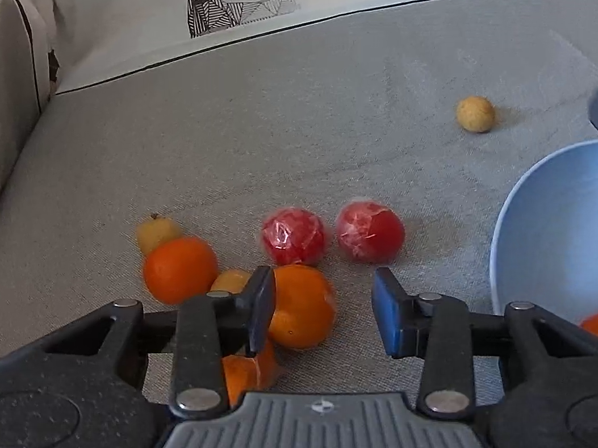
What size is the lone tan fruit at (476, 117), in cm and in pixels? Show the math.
True size ≈ 2.6 cm
Edge pixels: (476, 95), (476, 133)
Apparent size = 133 - 95 = 38 px
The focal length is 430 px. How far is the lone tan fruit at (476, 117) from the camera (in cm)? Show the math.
Distance = focal length * true size / apparent size = 430 * 2.6 / 38 = 29.4 cm
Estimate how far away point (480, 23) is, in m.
0.375
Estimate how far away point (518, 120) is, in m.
0.279
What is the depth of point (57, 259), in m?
0.222
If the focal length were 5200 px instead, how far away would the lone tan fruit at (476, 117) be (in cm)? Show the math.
Distance = focal length * true size / apparent size = 5200 * 2.6 / 38 = 355.8 cm
